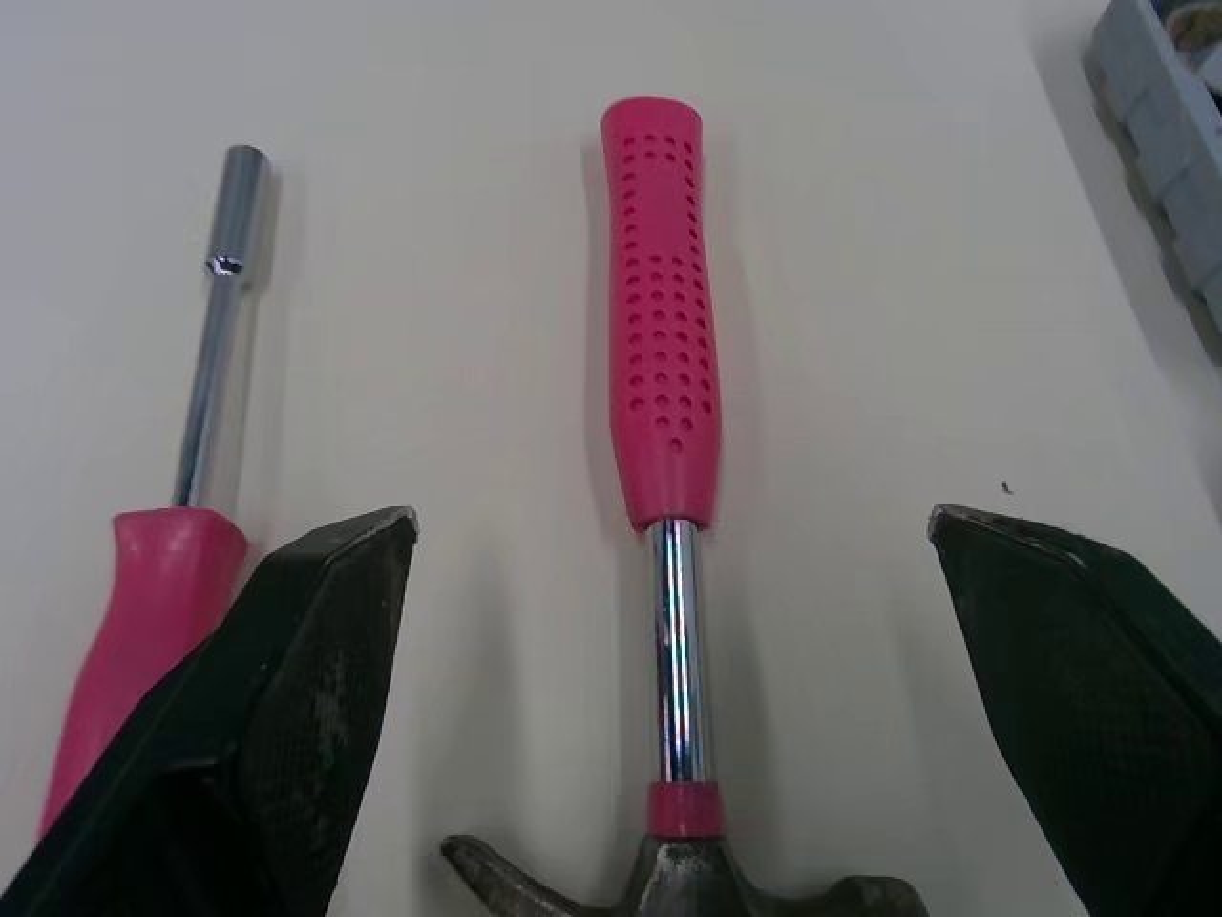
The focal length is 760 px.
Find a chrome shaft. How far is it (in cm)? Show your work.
Pixel: (684, 746)
Edges: (672, 519), (687, 781)
Span in pixels = √((687 − 672)² + (781 − 519)²) = 262 px
True span ≈ 4.3 cm
Distance from the camera = focal length × true span ÷ span in pixels = 760 × 4.3 ÷ 262 = 12.5 cm
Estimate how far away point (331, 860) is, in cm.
7.0
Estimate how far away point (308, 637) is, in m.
0.07
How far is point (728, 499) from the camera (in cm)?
14.7
